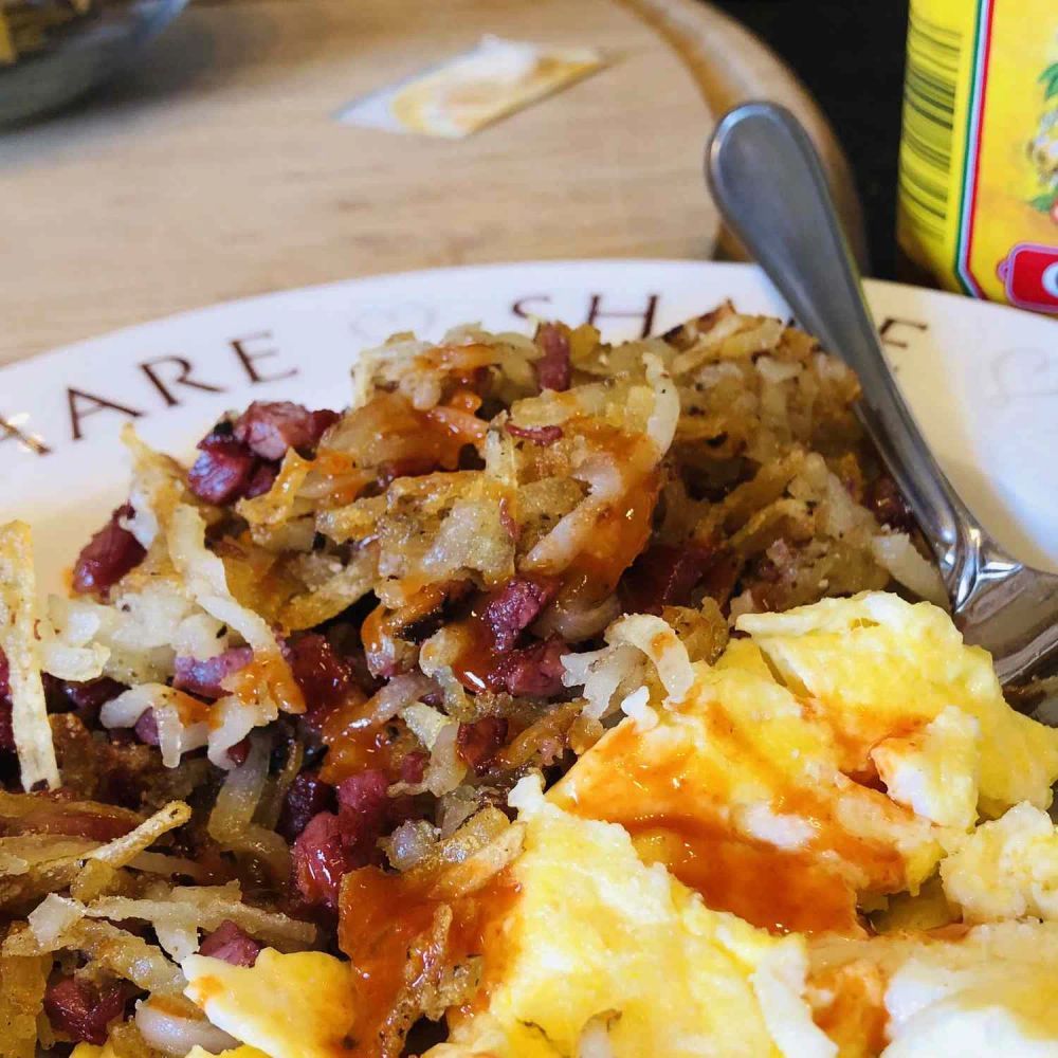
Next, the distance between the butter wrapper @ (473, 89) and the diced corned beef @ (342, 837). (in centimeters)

31.1 cm

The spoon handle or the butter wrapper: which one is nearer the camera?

the spoon handle

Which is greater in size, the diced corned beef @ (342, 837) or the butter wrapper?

the butter wrapper

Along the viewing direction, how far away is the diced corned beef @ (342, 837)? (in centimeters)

24.0 cm

